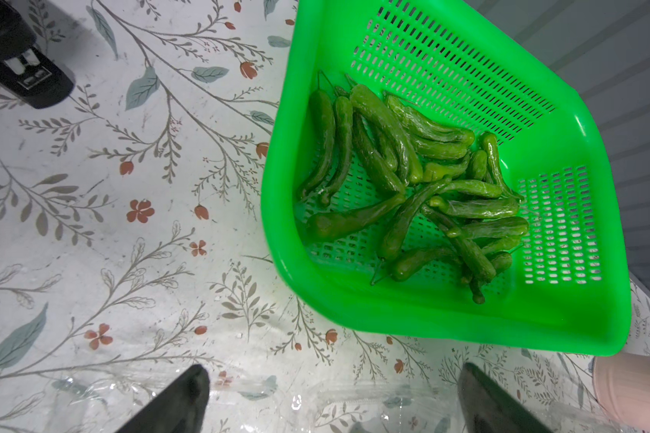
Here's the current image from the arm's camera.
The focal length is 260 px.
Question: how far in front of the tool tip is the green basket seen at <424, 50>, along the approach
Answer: ~23.7 cm

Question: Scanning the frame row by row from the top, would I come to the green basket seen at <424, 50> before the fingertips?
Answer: yes

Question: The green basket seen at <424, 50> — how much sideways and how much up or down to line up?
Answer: 9.2 cm to the right, 12.1 cm up

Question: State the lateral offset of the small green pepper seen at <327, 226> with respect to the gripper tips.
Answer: 0.2 cm to the left

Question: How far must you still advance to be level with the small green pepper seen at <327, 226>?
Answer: ~13.2 cm

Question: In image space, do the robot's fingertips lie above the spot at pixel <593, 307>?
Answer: no

